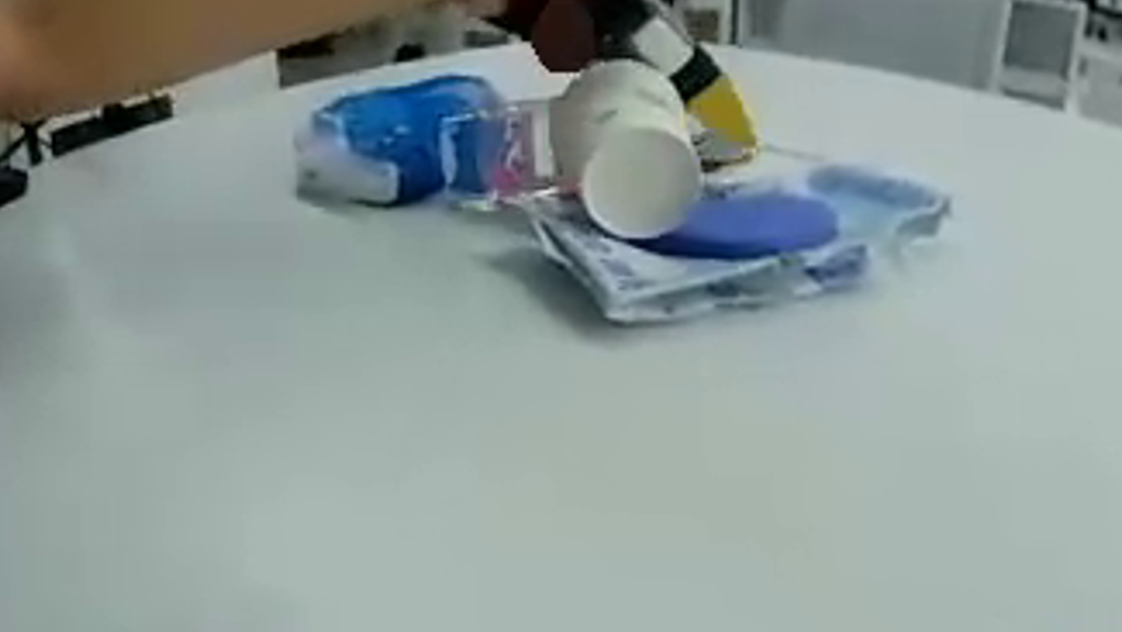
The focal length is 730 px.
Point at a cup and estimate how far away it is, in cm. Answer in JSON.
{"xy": [626, 157], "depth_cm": 30.6}
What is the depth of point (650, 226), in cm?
31.8
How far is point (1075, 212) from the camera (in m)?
0.45
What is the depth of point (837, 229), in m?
0.34
